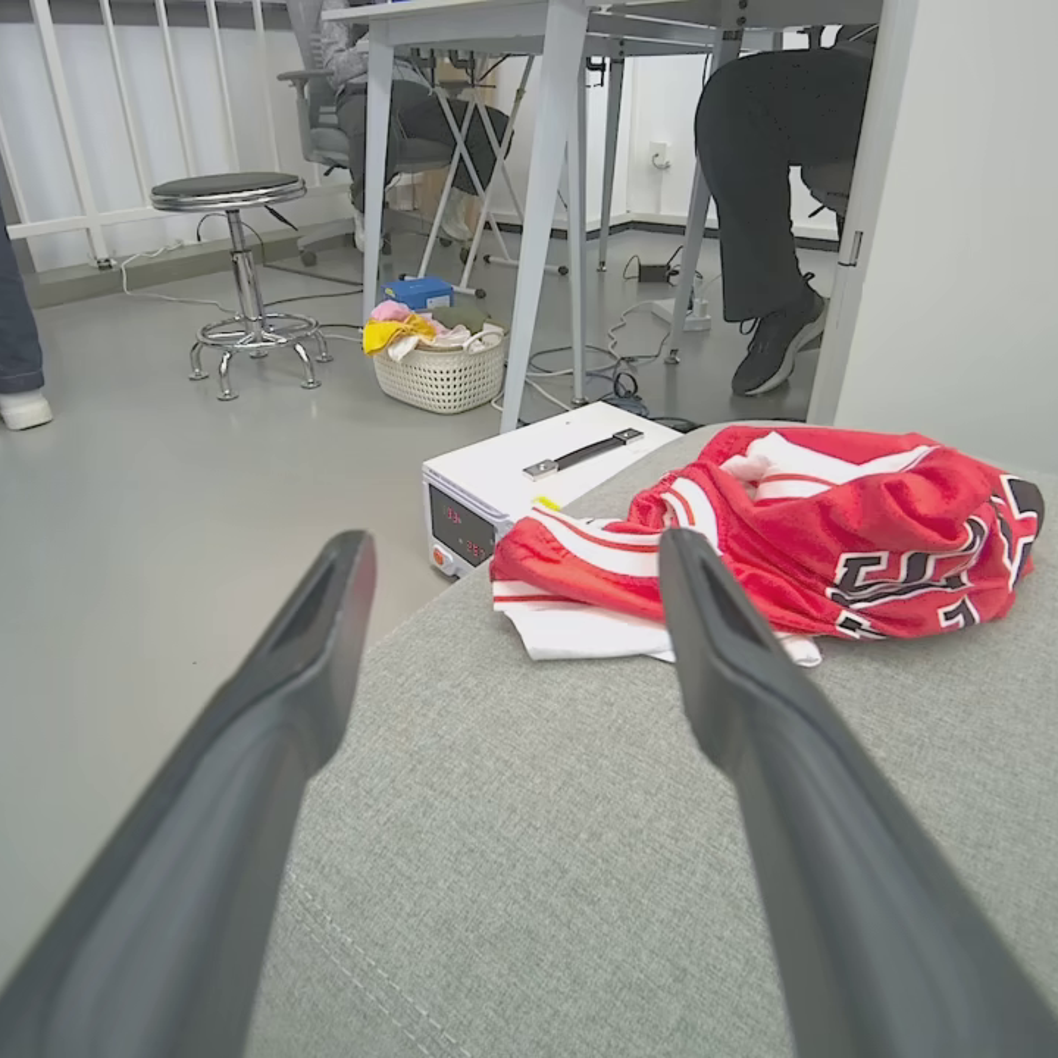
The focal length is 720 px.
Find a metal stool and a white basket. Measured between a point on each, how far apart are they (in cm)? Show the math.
Metal stool: pixel (260, 332), depth ~ 174.8 cm
White basket: pixel (444, 379), depth ~ 146.1 cm
Difference in the image plane ~ 49.4 cm
Depth difference = 174.8 - 146.1 = 28.7 cm
Distance = sqrt(difference in the image plane**2 + depth difference**2) = sqrt(49.4**2 + 28.7**2) = 57.1 cm
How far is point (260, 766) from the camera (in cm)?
6.9
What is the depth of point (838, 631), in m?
0.305
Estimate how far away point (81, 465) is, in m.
1.478
